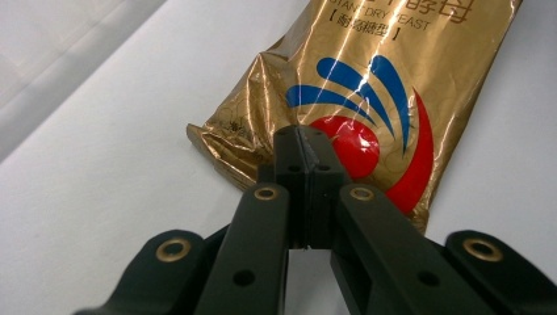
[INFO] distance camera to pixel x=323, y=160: 0.082 m
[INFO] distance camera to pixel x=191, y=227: 0.106 m
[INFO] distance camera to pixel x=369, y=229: 0.061 m
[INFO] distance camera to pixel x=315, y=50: 0.101 m
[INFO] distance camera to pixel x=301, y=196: 0.079 m
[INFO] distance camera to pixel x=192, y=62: 0.144 m
